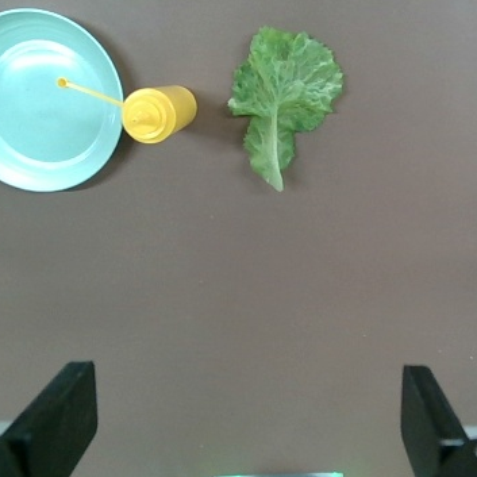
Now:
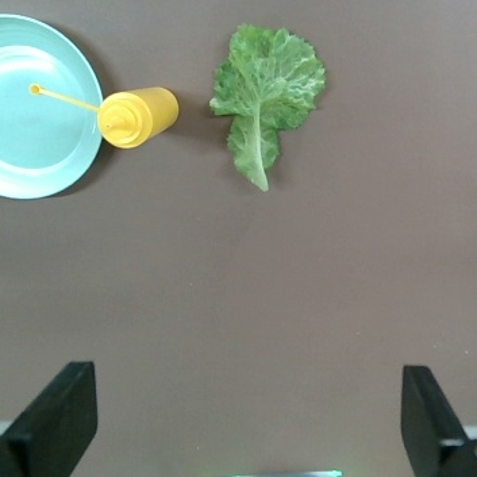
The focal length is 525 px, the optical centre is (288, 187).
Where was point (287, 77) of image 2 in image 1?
[305, 80]
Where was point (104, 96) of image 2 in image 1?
[127, 92]
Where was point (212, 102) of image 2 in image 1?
[230, 102]
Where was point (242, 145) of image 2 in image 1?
[258, 145]
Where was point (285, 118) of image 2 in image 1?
[302, 120]
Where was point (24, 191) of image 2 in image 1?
[41, 184]
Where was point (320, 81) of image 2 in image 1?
[338, 85]
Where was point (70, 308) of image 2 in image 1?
[80, 302]
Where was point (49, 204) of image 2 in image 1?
[64, 198]
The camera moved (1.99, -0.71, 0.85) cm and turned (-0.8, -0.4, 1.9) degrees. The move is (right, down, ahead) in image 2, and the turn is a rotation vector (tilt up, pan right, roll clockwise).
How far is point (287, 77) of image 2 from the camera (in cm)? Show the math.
Match in image 1: (305, 80)
Lens distortion: small
With the camera's turn undone = (305, 80) rotated by (0.8, 0.4, -1.9) degrees = (305, 72)
Shift in x = 305 - 287 = 18 px
Pixels from centre = 305 - 288 = 17 px
Depth = (focal length * move right - pixels from centre * move ahead) / shift = (525 * 1.99 - 17 * 0.85) / 18 = (1044.75 - 14.45) / 18 = 1030.3 / 18 = 57.2 cm
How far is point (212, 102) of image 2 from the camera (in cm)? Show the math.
Match in image 1: (230, 102)
Lens distortion: small
With the camera's turn undone = (230, 102) rotated by (0.8, 0.4, -1.9) degrees = (231, 96)
Shift in x = 231 - 212 = 19 px
Pixels from centre = 231 - 288 = -57 px
Depth = (focal length * move right - pixels from centre * move ahead) / shift = (525 * 1.99 - (-57) * 0.85) / 19 = (1044.75 - (-48.45)) / 19 = 1093.2 / 19 = 57.5 cm
